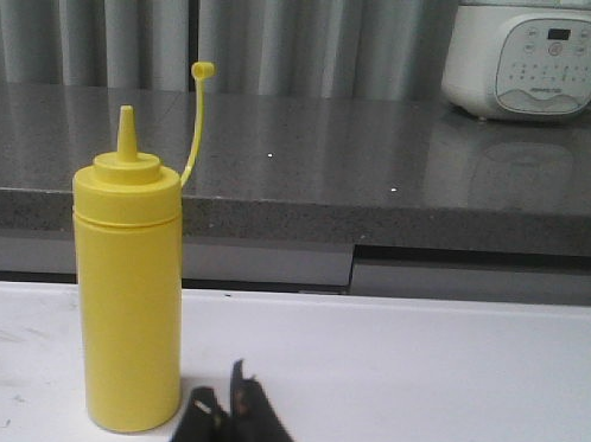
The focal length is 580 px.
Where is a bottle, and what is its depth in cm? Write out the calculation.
Location: (127, 194)
Endpoints: (75, 238), (180, 248)
Size in pixels = √((180 − 75)² + (248 − 238)²) = 105 px
Actual size ≈ 5.9 cm
Distance = focal length × actual size / size in pixels = 580 × 5.9 / 105 = 32.6 cm
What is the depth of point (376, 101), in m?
1.09
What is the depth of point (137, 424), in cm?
37.0
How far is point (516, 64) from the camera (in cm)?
83.9
